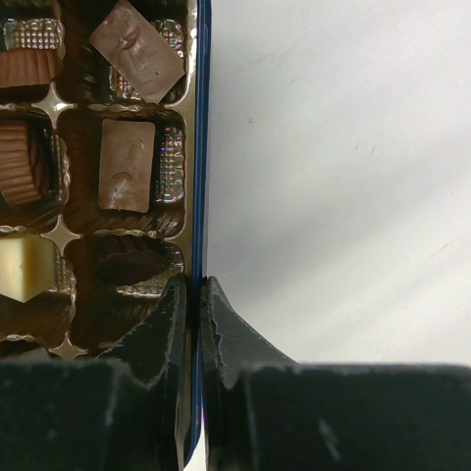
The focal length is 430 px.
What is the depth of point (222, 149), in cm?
23.8
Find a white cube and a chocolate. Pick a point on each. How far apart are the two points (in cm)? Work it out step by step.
White cube: at (23, 250), depth ≈ 17.5 cm
Chocolate: at (127, 147), depth ≈ 17.5 cm
Gap in the image plane ≈ 6.1 cm
Depth gap = 17.5 − 17.5 = 0.0 cm
Distance = √(gap in the image plane² + depth gap²) = √(6.1² + 0.0²) = 6.1 cm
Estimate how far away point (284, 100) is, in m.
0.240
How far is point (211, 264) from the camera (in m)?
0.251
